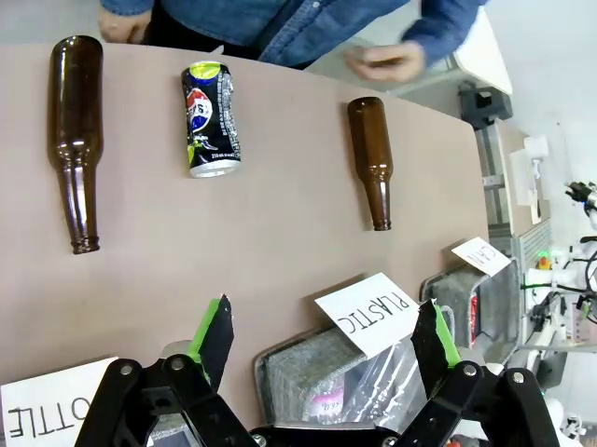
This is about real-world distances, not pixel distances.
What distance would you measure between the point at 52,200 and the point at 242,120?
24.8 cm

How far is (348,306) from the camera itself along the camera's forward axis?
1.359 ft

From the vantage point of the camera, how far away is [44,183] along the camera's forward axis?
246 mm

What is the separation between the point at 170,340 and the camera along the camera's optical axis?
33.0 centimetres

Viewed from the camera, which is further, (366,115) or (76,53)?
(366,115)

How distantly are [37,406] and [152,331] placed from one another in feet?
0.49

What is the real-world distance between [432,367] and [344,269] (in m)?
0.43

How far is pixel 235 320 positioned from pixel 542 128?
9.749 ft

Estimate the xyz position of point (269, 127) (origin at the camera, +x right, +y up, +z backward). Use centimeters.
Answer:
(-3.9, 13.6, -44.0)

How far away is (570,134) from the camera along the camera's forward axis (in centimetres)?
206.7

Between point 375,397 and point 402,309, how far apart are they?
178mm

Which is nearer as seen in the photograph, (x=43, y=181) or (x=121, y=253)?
(x=43, y=181)

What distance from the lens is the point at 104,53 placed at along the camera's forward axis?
28.2cm

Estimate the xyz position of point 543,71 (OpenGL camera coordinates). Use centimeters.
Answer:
(206.5, 132.8, -209.1)

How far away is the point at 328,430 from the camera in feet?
0.26

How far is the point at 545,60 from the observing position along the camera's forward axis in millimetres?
2038

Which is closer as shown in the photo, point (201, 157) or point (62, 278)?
point (62, 278)

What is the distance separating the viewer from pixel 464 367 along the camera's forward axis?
3.59 inches

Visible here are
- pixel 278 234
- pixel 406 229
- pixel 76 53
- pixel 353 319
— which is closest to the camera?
pixel 76 53

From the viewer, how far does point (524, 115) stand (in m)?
2.32

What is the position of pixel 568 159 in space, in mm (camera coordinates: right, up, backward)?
(2229, 569, -2116)

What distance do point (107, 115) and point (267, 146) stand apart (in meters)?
0.21

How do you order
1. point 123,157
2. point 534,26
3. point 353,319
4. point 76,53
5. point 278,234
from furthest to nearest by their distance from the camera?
1. point 534,26
2. point 278,234
3. point 353,319
4. point 123,157
5. point 76,53
